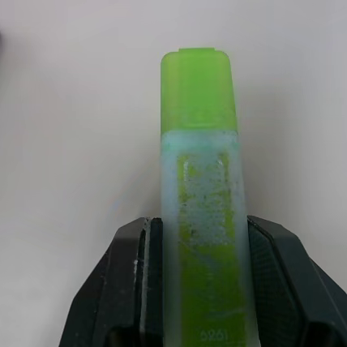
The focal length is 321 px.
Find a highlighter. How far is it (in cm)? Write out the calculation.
Position in the image: (204, 219)
Endpoints: (163, 221), (247, 217)
Apparent span = √((247 − 163)² + (221 − 217)²) = 84 px
Actual span ≈ 2.2 cm
Distance from the camera = focal length × actual span / apparent span = 321 × 2.2 / 84 = 8.4 cm
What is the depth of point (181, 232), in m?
0.08
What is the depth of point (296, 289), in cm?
6.1
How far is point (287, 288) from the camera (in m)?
0.06
